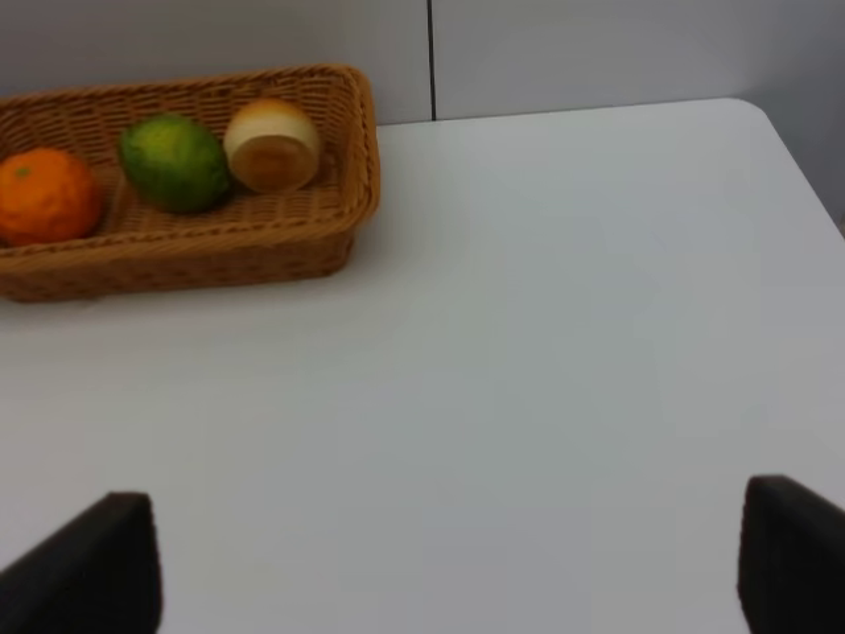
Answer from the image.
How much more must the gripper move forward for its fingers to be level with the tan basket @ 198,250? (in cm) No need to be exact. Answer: Approximately 37cm.
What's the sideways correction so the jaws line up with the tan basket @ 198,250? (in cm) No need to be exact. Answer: 14cm left, roughly.
